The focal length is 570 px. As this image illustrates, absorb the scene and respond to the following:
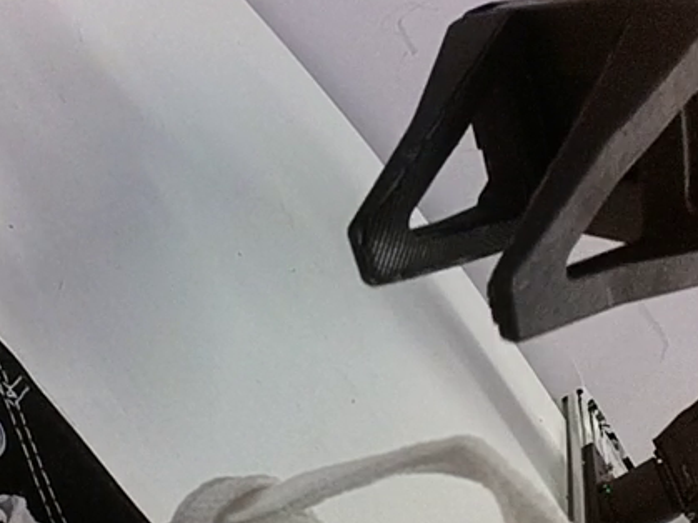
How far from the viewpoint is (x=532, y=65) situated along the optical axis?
14.4cm

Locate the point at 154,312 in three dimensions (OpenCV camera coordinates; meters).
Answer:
(-0.072, 0.019, 0.201)

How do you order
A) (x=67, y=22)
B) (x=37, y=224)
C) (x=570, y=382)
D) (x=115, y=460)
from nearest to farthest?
1. (x=115, y=460)
2. (x=37, y=224)
3. (x=67, y=22)
4. (x=570, y=382)

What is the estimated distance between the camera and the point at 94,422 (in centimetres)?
15.1

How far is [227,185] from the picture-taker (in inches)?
12.05

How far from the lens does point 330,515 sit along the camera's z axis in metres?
0.21

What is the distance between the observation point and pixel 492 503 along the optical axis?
0.33 metres

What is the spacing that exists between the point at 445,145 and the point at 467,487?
0.25 metres

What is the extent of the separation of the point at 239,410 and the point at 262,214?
13.9 cm

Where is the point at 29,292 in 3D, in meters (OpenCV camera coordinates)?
(-0.100, 0.010, 0.158)

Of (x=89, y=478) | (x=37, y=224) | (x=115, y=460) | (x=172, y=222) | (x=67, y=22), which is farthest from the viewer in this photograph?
(x=67, y=22)

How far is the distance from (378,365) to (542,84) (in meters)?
0.21

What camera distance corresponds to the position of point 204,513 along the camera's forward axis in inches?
3.03

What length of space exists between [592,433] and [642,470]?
134 mm

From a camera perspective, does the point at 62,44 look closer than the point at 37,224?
No

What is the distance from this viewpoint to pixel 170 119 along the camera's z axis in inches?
11.82

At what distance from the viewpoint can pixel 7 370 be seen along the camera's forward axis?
0.345 feet

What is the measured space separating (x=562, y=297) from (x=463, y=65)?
0.07 meters

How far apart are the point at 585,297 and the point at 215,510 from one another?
76mm

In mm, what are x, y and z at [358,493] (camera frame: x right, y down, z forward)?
(6, 100, 232)

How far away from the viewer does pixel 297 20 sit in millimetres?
657

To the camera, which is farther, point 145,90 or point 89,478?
point 145,90

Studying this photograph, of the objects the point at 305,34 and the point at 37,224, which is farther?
the point at 305,34
